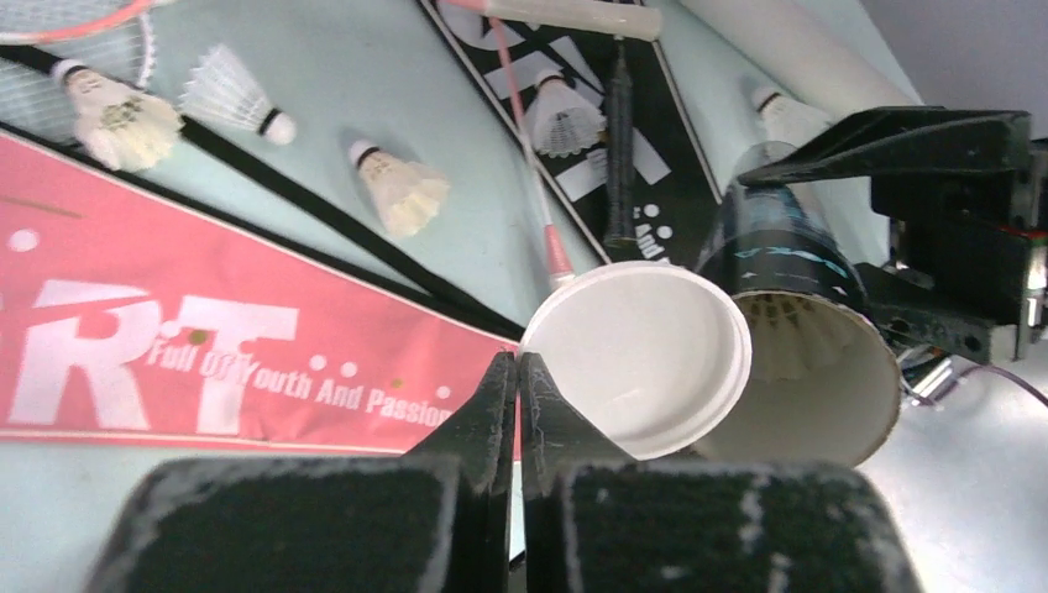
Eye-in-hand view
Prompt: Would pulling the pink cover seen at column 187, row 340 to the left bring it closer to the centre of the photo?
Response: No.

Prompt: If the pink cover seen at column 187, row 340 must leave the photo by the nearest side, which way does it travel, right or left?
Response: Left.

